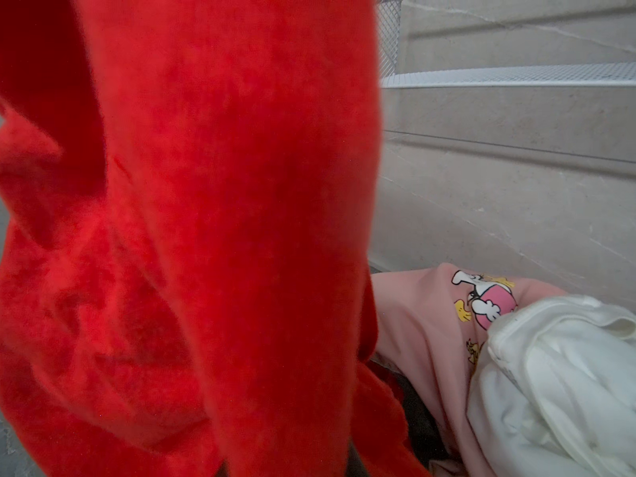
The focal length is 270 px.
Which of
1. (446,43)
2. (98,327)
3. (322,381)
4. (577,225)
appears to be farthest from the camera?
(446,43)

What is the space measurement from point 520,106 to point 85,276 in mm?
414

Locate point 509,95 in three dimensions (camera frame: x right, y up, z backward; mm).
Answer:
(216, 152, -324)

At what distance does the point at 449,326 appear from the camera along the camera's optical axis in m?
0.250

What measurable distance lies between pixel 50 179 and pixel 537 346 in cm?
28.2

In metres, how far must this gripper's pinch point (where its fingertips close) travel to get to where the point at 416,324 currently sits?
0.187

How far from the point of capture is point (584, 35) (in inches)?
11.08

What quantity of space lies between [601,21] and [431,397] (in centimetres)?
35.6

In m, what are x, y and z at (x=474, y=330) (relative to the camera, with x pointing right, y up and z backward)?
(0.156, -0.087, -0.284)

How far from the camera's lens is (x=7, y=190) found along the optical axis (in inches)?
3.06

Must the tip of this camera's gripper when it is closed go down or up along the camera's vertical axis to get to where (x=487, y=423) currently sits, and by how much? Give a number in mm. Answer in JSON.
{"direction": "down", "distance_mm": 75}

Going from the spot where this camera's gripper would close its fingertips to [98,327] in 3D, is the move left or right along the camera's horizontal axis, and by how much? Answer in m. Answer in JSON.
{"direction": "left", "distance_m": 0.063}

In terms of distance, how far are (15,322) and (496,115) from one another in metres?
0.440

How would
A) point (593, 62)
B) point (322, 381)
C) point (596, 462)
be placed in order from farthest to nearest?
point (593, 62) → point (596, 462) → point (322, 381)

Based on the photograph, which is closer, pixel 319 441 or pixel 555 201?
pixel 319 441

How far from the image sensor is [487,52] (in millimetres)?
333

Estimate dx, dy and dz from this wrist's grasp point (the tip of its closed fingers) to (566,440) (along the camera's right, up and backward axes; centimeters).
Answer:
(16.5, -6.9, -9.0)

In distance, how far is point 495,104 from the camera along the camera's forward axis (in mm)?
336

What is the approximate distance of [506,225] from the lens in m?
0.368

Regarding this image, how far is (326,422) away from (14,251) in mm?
118

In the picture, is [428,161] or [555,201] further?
[428,161]

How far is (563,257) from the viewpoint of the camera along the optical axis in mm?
338

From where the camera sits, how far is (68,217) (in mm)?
84

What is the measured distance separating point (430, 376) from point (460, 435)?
4.0cm

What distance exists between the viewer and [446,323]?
0.828 ft

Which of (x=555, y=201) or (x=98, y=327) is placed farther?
(x=555, y=201)

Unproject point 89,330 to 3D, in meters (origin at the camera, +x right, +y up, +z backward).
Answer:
(-0.077, -0.029, -0.083)
